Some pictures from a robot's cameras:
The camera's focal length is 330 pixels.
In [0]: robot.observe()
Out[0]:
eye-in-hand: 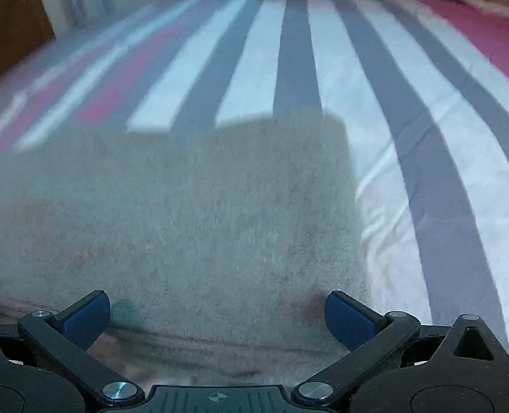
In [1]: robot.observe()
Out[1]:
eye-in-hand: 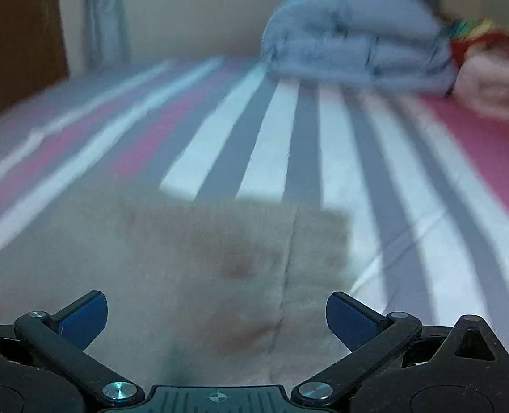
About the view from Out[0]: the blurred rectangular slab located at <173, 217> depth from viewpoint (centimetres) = 19.6
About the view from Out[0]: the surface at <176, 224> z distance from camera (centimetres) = 19.2
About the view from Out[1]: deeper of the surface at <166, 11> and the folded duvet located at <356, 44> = surface at <166, 11>
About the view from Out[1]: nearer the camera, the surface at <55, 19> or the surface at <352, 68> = surface at <352, 68>
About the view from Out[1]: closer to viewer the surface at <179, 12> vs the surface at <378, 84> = surface at <378, 84>
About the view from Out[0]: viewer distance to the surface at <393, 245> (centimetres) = 17.0
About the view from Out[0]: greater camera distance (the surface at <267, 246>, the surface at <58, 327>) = surface at <267, 246>
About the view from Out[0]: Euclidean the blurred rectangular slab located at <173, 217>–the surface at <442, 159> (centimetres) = 18.5
